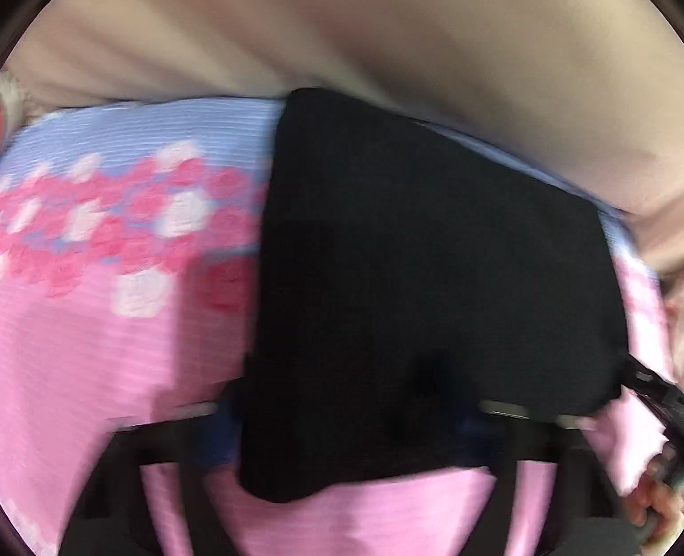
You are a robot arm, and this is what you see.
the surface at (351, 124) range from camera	6.5 in.
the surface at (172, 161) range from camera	6.7 in.
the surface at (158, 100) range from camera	7.7 in.
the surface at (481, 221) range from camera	6.1 in.
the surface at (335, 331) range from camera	4.6 in.
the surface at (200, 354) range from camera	4.8 in.
